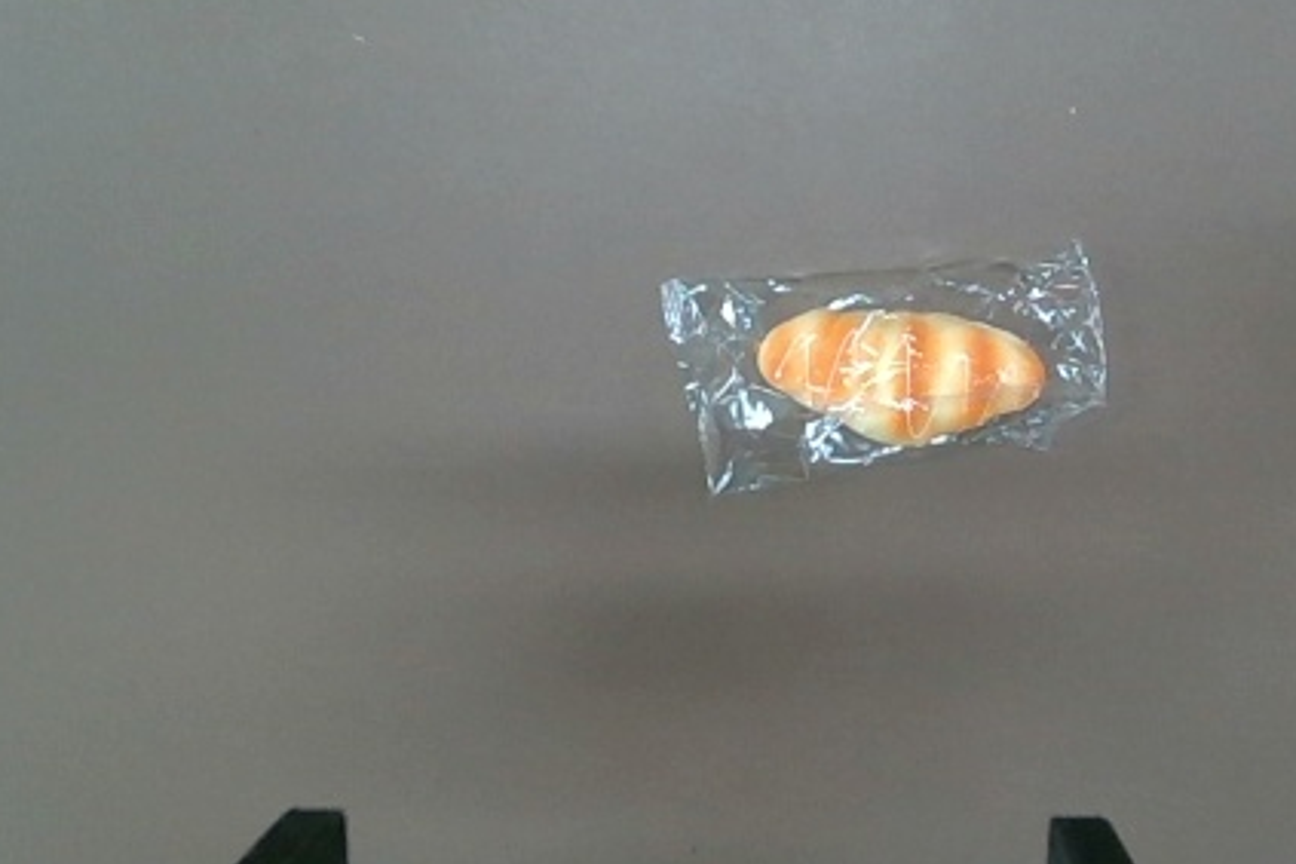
Prompt: Can I get the width of the orange bread roll? No need to be exact. Tell me briefly.
Response: 6 centimetres wide.

Prompt: What is the maximum extent of the orange bread roll? No need to be exact. Tell me briefly.
Response: Probably 13 centimetres.

Prompt: How far away from the viewer does the orange bread roll sit? No need to be exact. Tell me briefly.
Response: Roughly 52 centimetres.

